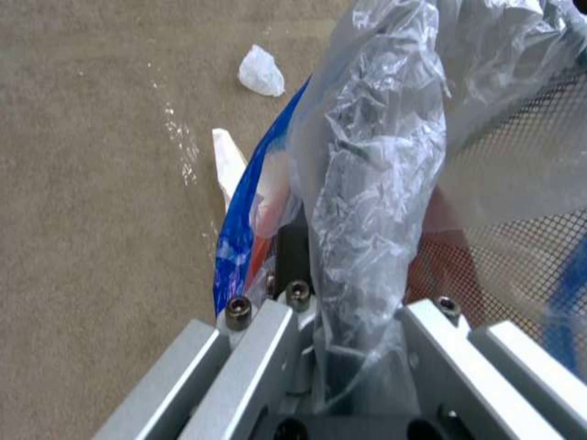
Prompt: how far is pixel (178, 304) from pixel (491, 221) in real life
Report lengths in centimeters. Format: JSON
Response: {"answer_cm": 38.6}

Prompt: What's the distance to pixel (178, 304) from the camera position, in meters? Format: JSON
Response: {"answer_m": 0.427}

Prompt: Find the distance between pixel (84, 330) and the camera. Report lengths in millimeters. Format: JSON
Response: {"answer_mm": 373}

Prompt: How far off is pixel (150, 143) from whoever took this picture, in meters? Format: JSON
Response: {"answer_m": 0.488}

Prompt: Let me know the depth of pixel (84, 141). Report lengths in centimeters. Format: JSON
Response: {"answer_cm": 44.7}

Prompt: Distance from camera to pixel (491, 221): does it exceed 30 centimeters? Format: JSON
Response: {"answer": false}

